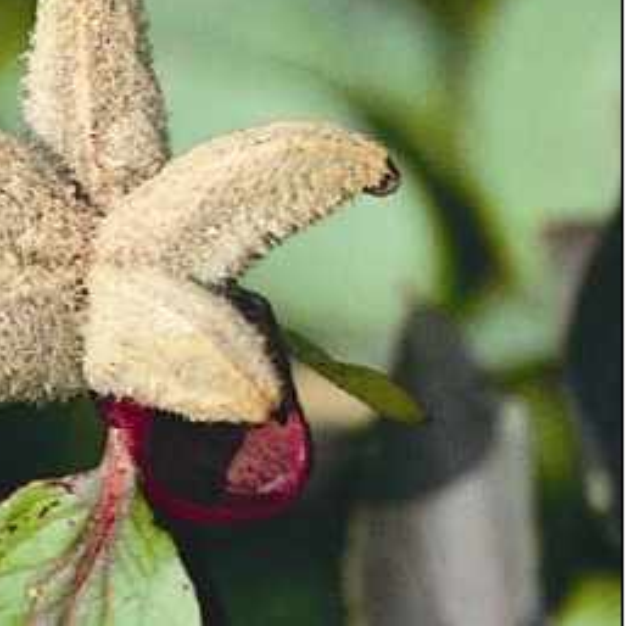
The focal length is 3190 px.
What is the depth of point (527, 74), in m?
0.44
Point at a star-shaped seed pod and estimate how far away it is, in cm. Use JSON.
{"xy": [81, 222], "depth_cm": 31.4}
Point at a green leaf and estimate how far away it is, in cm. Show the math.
Position in the image: (359, 381)
Opposite edges: (283, 337), (425, 420)
Size in pixels = √((425 - 283)² + (420 - 337)²) = 164 px
Actual size ≈ 1.7 cm
Distance from the camera = focal length × actual size / size in pixels = 3190 × 1.7 / 164 = 33.1 cm
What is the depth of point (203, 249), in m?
0.31
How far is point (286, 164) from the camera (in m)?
0.30
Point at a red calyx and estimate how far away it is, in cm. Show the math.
Position in the image: (215, 464)
Opposite edges: (105, 422), (308, 478)
Size in pixels = √((308 - 105)² + (478 - 422)²) = 211 px
Actual size ≈ 2.1 cm
Distance from the camera = focal length × actual size / size in pixels = 3190 × 2.1 / 211 = 31.7 cm
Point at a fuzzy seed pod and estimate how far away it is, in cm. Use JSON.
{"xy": [96, 54], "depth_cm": 31.8}
